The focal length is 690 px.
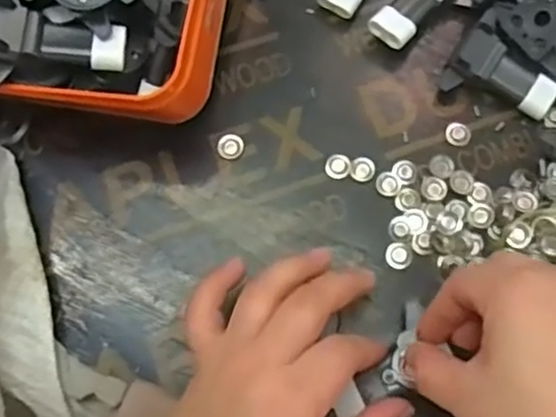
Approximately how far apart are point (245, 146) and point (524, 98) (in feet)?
0.55

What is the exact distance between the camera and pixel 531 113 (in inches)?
15.42

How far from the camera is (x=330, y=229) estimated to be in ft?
1.28

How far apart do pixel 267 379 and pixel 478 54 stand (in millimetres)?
223

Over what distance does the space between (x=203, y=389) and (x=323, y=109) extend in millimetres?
175

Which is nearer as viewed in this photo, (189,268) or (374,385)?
(374,385)

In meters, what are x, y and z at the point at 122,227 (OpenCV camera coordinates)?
(-0.086, 0.010, 0.401)

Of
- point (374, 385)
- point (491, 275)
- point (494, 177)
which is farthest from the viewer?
point (494, 177)

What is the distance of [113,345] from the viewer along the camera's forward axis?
0.38m

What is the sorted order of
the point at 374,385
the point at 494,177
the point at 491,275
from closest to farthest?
the point at 491,275, the point at 374,385, the point at 494,177

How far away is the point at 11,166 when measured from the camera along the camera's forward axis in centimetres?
40.8

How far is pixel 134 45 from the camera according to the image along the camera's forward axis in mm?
381

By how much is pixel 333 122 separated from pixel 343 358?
149 millimetres

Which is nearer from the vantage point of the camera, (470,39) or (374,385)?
(374,385)

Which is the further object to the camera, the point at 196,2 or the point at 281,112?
the point at 281,112

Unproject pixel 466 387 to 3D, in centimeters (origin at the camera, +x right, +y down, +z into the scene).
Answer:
(7.6, 7.2, 27.8)

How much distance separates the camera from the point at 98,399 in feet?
1.24

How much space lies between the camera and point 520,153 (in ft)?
1.29

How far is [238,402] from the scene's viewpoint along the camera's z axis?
0.995 feet

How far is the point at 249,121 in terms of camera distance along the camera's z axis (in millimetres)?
413

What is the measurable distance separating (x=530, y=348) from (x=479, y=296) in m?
0.04

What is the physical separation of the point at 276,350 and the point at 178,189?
0.432 feet

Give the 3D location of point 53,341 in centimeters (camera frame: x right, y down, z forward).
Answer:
(-11.4, 6.7, 37.4)
